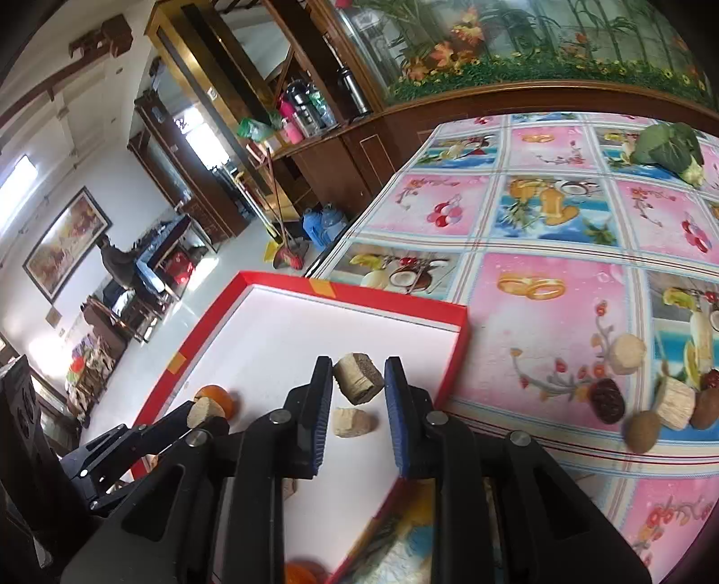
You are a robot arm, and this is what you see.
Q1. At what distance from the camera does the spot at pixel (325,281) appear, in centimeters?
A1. 22.2 cm.

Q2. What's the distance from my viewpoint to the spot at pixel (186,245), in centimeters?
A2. 362.4 cm.

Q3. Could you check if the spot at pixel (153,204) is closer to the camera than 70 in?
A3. No.

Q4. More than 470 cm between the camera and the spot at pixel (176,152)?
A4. No.

